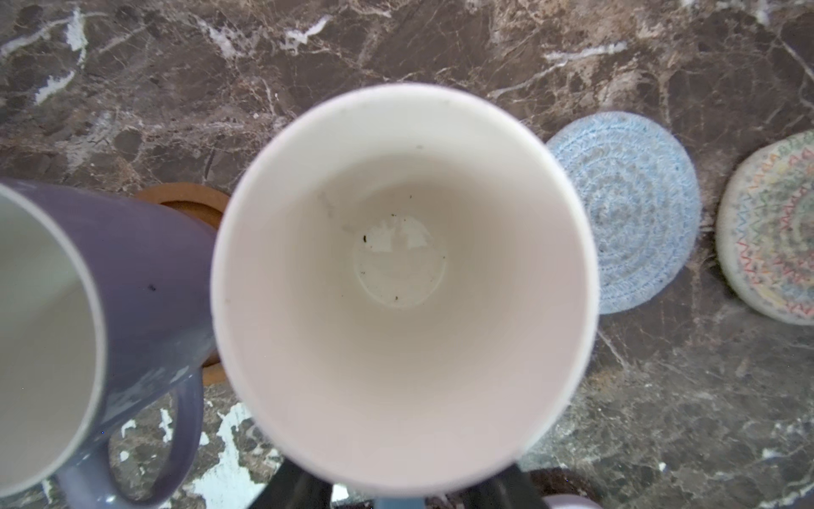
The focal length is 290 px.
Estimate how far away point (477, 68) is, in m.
0.164
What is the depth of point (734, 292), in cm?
17.1
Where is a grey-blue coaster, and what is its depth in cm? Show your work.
Position in the image: (628, 166)
Edges: (606, 112), (663, 289)
Apparent size = sqrt((663 - 606)**2 + (289 - 112)**2) = 186 px
Actual size ~ 10.0 cm
Distance = focal length * actual size / apparent size = 290 * 10.0 / 186 = 15.6 cm
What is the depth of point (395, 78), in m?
0.164
